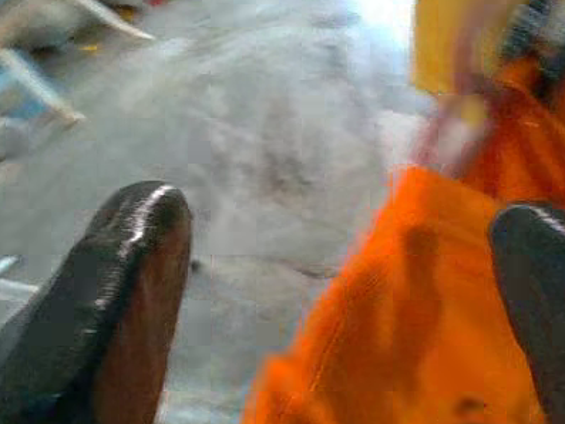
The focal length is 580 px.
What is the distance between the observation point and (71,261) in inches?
3.01

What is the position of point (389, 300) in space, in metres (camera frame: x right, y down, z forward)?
(0.040, 0.033, 0.212)

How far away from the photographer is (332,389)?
0.190 meters

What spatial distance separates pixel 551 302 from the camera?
79mm

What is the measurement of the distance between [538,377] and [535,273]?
15mm

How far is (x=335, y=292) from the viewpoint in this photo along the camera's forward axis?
0.670ft

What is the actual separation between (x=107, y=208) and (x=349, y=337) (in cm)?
12.5

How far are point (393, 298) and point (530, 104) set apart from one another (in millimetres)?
112

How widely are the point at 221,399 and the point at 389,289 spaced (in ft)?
2.714

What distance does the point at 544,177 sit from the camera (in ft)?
0.817

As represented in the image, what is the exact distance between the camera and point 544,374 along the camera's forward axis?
3.11 inches

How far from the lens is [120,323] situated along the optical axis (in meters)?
0.066

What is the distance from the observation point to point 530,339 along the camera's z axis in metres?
0.085

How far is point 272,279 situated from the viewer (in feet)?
3.659

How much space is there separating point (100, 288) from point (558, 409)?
60mm

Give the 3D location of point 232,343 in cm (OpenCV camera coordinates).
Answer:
(-8.7, 23.4, 104.3)

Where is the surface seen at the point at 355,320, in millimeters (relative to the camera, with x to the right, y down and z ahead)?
(26, 38, 201)
